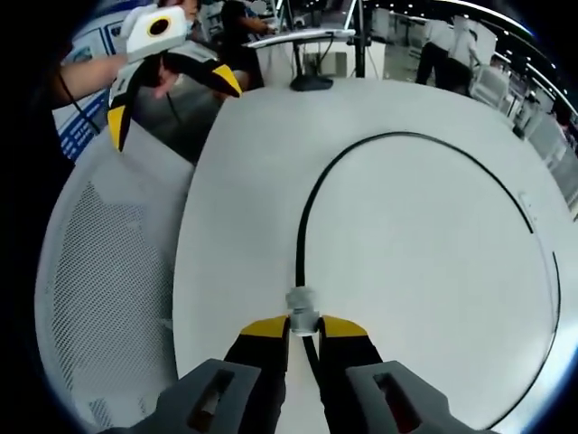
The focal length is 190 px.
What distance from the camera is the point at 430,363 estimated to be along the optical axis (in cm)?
10.8

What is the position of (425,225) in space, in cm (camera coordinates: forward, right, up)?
(17.5, 14.1, -0.2)

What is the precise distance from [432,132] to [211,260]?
1.318ft

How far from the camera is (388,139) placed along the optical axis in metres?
0.249

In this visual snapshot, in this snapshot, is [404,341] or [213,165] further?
[213,165]

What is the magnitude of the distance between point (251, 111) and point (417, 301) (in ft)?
1.366

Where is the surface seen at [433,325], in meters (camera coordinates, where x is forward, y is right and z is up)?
(0.126, 0.127, -0.094)

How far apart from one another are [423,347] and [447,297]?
5.5 centimetres

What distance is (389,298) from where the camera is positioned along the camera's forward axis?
0.148m

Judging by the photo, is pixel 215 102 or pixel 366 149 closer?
pixel 366 149

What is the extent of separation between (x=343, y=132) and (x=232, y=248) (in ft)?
0.751

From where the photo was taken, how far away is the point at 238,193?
227 mm

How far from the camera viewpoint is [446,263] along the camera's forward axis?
0.152 metres

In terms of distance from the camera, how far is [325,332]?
8.5cm

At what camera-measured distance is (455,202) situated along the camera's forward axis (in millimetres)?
183

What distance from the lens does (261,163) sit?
24.9 cm

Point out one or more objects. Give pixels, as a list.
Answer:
- small white cable gland (303, 308)

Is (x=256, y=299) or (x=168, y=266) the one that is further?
(x=168, y=266)
